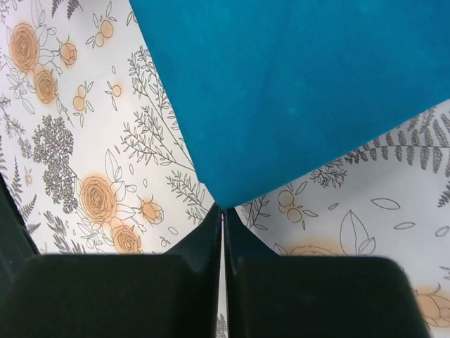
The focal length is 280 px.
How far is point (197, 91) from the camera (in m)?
0.17
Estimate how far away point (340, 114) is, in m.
0.14
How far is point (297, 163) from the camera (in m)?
0.15
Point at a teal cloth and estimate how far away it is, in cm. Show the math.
Location: (278, 86)
Endpoints: (172, 104), (434, 104)
Apparent size = 434 - 172 = 262 px
Physical size ≈ 13.7 cm
Depth = focal length · physical size / apparent size = 280 · 13.7 / 262 = 14.6 cm
